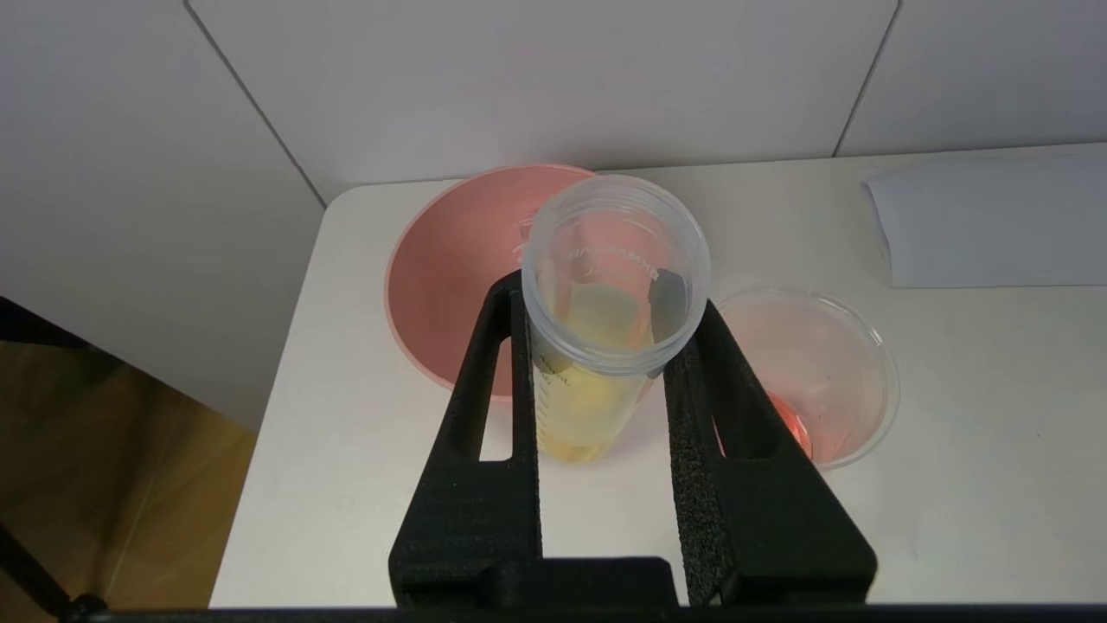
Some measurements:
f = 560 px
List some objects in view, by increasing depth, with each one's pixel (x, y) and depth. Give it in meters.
1. red object: [788, 414]; 0.312 m
2. pink plate: [442, 267]; 0.345 m
3. white paper sheet: [1010, 221]; 0.357 m

